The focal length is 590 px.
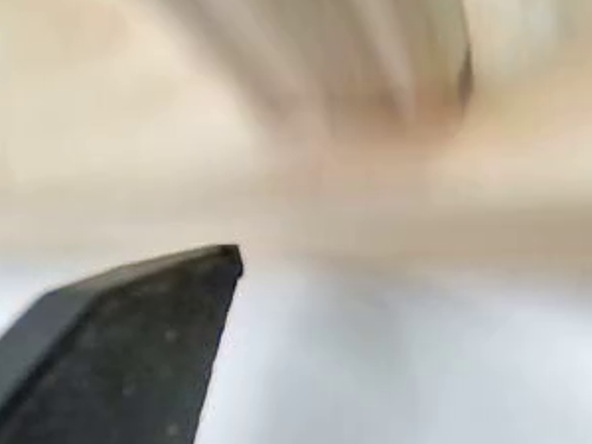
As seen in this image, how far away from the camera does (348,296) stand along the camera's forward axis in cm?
11.6

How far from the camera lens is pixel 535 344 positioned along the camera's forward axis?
0.096m

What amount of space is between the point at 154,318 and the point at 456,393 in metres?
0.049

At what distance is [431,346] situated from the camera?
0.338 feet

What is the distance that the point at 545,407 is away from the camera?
0.291ft

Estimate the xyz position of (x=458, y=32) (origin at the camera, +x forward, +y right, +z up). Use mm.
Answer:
(94, 26, 31)

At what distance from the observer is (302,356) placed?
0.112 m

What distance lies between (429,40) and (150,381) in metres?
0.061

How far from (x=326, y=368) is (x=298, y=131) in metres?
0.045

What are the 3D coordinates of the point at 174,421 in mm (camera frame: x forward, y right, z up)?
(84, -15, -26)

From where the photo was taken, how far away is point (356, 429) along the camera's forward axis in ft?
0.326

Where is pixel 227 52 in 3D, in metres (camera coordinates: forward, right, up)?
(0.100, -0.010, 0.027)

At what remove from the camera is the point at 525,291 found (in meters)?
0.101

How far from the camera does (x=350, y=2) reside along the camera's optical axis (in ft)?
0.281

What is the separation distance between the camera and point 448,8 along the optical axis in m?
0.089
